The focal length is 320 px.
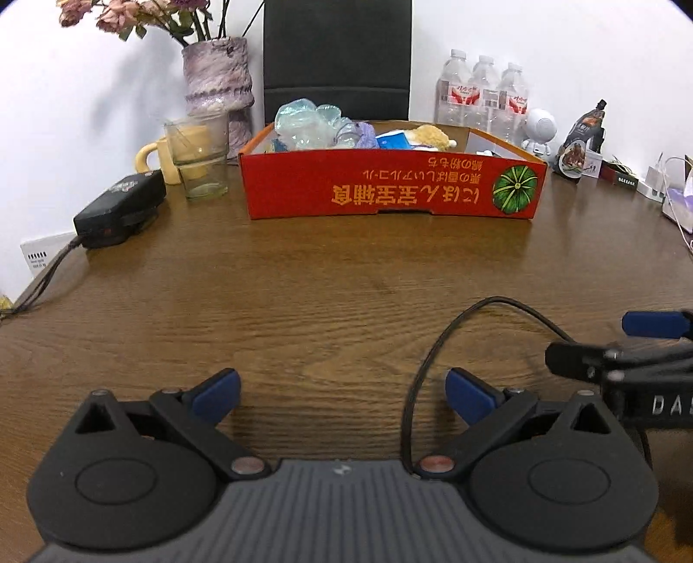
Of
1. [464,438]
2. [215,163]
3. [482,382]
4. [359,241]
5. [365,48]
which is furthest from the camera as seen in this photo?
[365,48]

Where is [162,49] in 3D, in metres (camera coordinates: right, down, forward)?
(-0.394, -0.524, 0.465)

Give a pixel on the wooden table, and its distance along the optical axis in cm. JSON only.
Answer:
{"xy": [325, 303], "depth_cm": 21.2}

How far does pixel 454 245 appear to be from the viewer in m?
0.28

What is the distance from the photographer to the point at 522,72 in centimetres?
51.7

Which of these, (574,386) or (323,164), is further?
(323,164)

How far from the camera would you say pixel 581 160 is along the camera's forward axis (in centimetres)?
47.8

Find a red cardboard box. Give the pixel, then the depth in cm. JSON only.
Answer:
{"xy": [390, 191], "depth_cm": 30.4}

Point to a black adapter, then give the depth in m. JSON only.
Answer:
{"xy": [119, 208], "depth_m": 0.275}

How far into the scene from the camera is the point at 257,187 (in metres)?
0.29

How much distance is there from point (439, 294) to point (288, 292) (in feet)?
0.34

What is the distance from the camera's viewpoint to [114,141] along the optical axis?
0.57 meters

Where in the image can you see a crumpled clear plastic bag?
(308, 121)

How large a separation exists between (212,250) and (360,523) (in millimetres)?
267

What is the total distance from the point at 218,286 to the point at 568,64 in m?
0.86

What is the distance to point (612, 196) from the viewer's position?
482 mm

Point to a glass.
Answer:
(199, 156)

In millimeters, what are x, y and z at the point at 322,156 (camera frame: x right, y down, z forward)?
(-21, -123, 276)

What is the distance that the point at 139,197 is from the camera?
314 mm

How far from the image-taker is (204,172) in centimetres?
34.8

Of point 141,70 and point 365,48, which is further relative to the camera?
point 141,70

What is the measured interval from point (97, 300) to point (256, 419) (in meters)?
0.19

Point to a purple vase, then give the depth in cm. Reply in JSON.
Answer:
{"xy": [217, 78], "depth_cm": 43.3}
